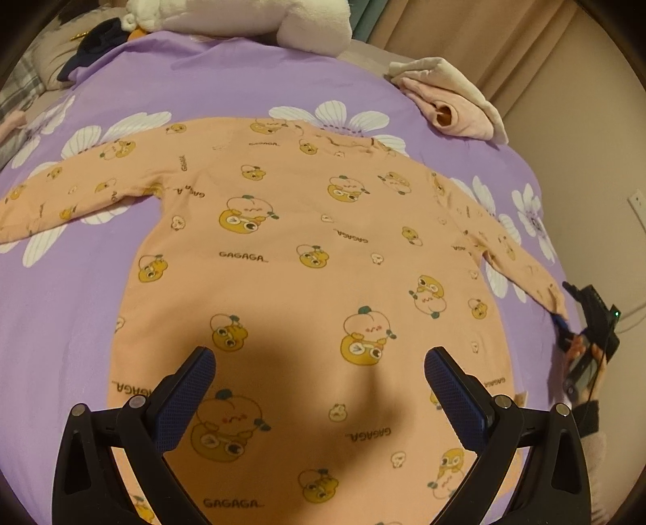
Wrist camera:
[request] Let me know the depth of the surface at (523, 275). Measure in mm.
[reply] 310 mm.
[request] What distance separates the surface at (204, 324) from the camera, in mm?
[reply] 141 mm.
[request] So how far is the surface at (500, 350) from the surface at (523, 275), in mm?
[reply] 190 mm.
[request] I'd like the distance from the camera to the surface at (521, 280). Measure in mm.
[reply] 299 mm.
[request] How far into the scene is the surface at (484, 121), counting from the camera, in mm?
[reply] 386 mm.
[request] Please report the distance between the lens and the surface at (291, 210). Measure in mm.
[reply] 211 mm.
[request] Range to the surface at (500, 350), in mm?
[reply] 208 mm.
